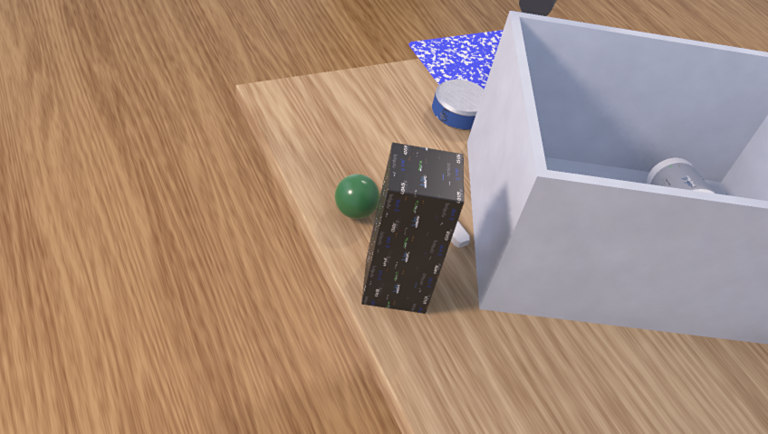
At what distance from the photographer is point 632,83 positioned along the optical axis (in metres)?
0.972

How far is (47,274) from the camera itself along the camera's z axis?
5.085 feet

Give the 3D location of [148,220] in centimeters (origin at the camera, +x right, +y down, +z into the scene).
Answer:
(-54.6, 0.7, 169.4)

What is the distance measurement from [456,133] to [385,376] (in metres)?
0.432

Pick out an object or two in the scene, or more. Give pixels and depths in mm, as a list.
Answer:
- ball (357,196): 890 mm

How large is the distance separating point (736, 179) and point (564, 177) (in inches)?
18.97

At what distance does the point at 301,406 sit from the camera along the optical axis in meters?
1.437

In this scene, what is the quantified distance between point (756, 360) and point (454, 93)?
53.6 cm

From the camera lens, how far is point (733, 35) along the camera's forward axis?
2747 millimetres

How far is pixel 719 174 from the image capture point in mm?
1087

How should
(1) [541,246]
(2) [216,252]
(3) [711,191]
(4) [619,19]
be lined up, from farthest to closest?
(4) [619,19], (2) [216,252], (3) [711,191], (1) [541,246]

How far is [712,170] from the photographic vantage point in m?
1.081

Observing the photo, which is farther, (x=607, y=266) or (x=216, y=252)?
(x=216, y=252)

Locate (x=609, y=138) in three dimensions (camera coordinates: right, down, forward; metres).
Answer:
(0.322, -0.112, 1.042)

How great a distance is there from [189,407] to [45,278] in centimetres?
43.8

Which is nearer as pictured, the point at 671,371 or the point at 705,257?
the point at 705,257

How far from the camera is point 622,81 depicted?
97.1 centimetres

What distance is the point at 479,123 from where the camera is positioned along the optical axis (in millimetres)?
1001
